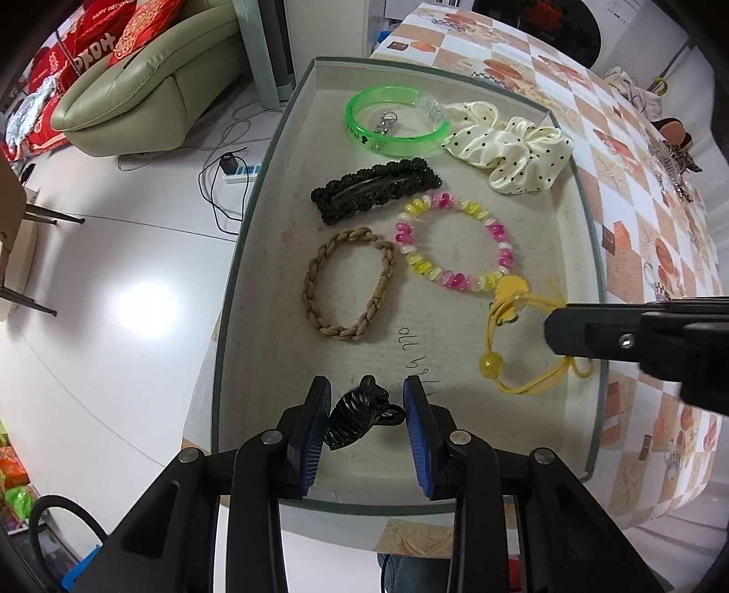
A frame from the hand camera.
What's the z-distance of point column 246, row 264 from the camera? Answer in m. approximately 0.128 metres
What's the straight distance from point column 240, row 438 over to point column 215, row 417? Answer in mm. approximately 25 millimetres
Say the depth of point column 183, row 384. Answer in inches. approximately 26.4 inches
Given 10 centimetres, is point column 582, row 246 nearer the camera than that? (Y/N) N
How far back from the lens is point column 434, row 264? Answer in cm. approximately 15.5 centimetres
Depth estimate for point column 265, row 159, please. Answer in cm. approximately 13.1 centimetres
